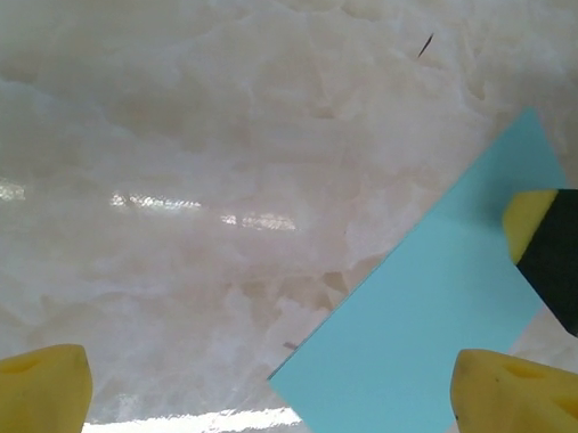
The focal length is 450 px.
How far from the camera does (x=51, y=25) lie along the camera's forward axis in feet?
0.450

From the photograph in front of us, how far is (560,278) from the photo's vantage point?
0.168 metres

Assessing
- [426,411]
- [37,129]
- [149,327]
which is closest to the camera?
[37,129]

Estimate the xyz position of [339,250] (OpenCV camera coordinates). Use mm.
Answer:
(21, 14, 193)

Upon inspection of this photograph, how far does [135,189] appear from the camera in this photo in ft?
0.505

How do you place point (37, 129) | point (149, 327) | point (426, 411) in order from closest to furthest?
point (37, 129), point (149, 327), point (426, 411)

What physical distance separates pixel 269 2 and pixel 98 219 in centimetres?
10.2

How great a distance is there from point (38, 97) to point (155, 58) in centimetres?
4.0

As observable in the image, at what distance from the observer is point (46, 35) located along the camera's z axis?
137mm

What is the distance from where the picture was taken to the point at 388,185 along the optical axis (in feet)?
0.658

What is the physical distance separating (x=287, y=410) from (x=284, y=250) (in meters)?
0.069

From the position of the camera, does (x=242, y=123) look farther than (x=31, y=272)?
Yes

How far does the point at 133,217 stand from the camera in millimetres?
155

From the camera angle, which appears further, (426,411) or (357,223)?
(426,411)

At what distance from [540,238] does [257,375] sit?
123mm

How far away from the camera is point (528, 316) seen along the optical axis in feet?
0.823

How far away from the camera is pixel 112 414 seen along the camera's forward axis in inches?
6.26

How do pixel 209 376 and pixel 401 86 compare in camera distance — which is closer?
pixel 209 376

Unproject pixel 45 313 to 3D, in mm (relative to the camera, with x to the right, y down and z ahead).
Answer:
(-81, 32, 146)

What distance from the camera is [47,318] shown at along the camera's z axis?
146 millimetres

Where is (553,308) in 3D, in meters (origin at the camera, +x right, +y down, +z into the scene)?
(0.098, 0.034, 0.170)

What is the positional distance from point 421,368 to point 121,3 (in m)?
0.202

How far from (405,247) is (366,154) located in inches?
1.88
